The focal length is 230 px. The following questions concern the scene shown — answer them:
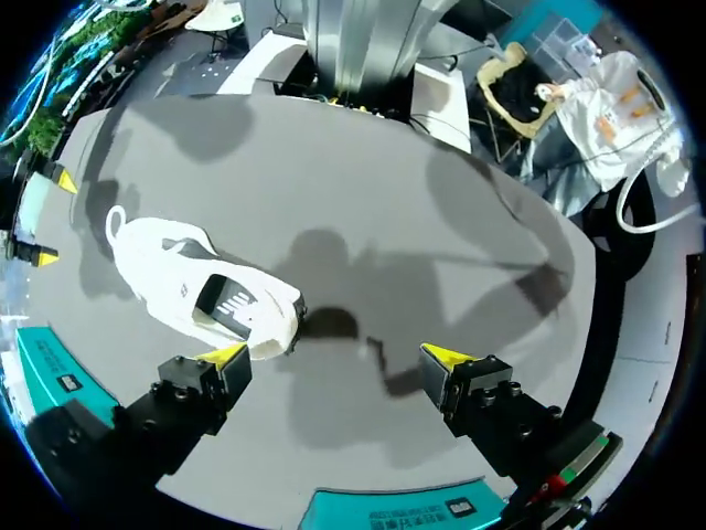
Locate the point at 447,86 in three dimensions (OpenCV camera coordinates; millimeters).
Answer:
(377, -658, 618)

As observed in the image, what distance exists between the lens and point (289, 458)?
25.1cm

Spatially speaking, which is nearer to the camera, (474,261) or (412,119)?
(474,261)

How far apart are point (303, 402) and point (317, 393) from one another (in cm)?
2.3

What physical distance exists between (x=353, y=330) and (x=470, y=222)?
9.24 inches

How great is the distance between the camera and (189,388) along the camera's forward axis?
5.3 cm

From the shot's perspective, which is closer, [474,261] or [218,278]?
[218,278]

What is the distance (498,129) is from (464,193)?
58.60 inches

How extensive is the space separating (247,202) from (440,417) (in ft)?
1.383

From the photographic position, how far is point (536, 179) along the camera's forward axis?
0.743m

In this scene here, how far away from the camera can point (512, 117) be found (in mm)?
936

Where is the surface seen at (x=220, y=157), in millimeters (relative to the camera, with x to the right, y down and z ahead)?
(-185, -157, 282)

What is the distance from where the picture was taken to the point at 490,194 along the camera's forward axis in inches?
12.90

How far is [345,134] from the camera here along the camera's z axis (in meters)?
0.306

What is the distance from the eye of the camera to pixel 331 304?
0.927ft

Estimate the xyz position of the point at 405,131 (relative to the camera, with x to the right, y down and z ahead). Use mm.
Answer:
(94, -209, 319)

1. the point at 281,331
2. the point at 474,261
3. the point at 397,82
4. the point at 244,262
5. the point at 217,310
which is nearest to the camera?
the point at 281,331

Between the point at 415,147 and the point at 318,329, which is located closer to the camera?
the point at 318,329

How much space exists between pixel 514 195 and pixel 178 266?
1.673 feet

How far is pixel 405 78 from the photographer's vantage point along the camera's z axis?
22.08 inches

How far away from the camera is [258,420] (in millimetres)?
255

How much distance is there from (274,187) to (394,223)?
0.546ft

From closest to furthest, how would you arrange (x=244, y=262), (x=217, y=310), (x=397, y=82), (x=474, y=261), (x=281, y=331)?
1. (x=281, y=331)
2. (x=217, y=310)
3. (x=244, y=262)
4. (x=474, y=261)
5. (x=397, y=82)
